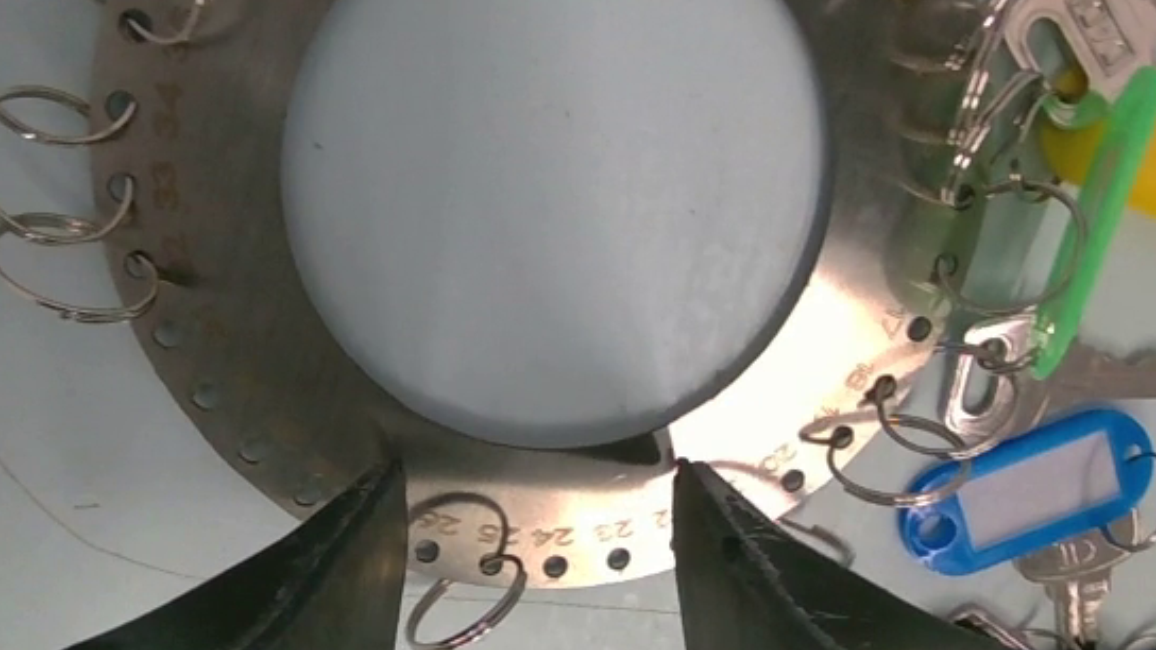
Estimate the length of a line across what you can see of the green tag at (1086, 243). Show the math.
Physical size ≈ 5.3 cm
Edges: (1038, 377), (1151, 68)
Size in pixels = √((1151 − 1038)² + (377 − 68)²) = 329 px
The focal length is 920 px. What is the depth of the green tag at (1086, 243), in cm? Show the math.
Depth = focal length × physical size / size in pixels = 920 × 5.3 / 329 = 14.8 cm
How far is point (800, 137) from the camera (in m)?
0.148
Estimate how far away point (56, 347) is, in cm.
14.2
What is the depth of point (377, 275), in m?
0.146
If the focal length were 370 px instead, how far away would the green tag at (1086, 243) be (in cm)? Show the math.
Depth = focal length × physical size / size in pixels = 370 × 5.3 / 329 = 6.0 cm
